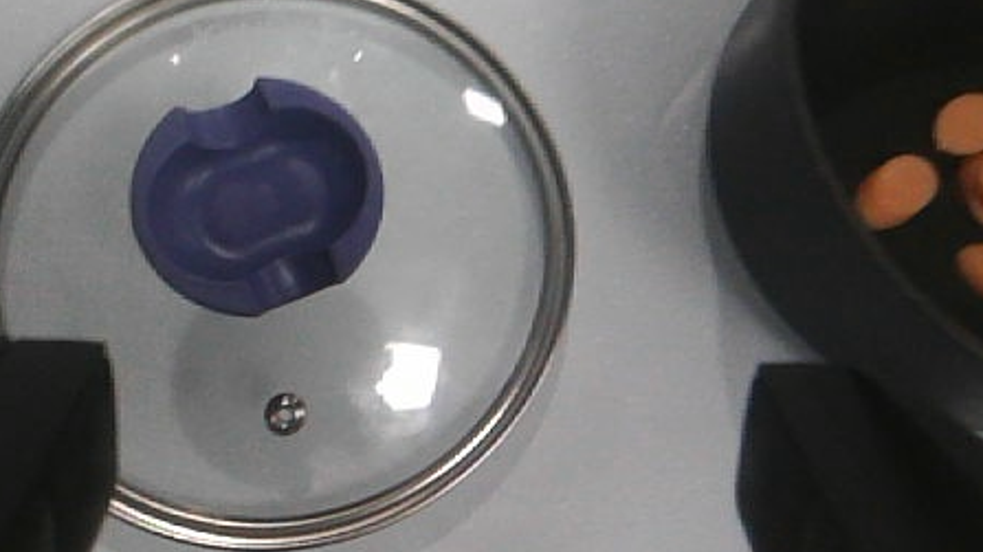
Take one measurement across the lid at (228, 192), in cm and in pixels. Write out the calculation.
True span ≈ 17.1 cm
Opposite edges: (88, 22), (461, 475)
Apparent span = sqrt((461 - 88)^2 + (475 - 22)^2) = 587 px
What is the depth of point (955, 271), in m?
0.323
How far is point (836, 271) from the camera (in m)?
0.260
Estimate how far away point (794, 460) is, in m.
0.094
